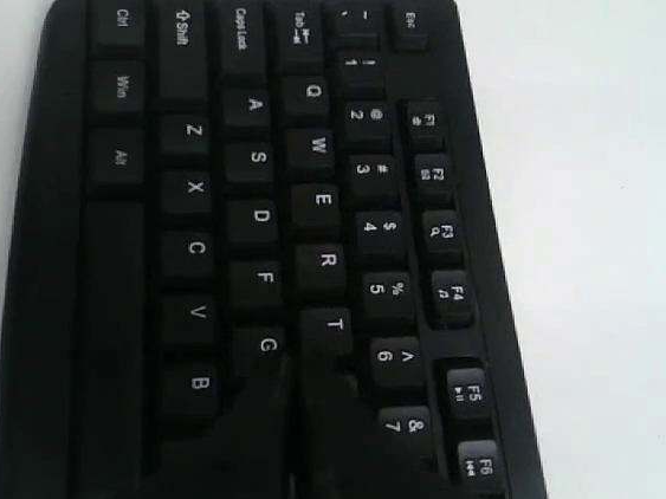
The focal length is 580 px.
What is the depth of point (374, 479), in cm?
6.9
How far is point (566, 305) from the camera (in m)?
0.20
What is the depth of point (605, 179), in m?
0.21
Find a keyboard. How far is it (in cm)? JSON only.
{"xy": [254, 180], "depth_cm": 17.4}
